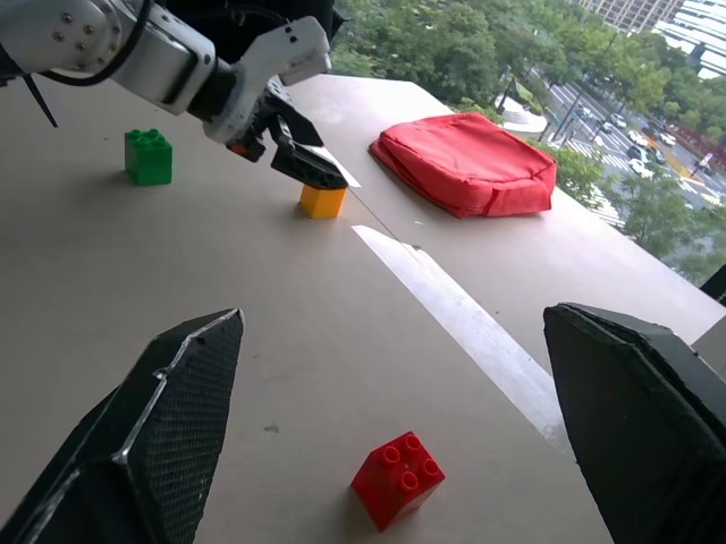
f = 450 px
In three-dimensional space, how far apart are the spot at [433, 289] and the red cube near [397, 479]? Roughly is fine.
8 inches

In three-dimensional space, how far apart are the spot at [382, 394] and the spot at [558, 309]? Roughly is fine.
9 inches

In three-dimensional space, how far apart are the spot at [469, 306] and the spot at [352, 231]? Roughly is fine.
5 inches

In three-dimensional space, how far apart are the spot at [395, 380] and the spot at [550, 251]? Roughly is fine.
12 inches

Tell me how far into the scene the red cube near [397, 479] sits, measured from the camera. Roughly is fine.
9 inches

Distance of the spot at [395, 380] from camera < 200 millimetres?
No

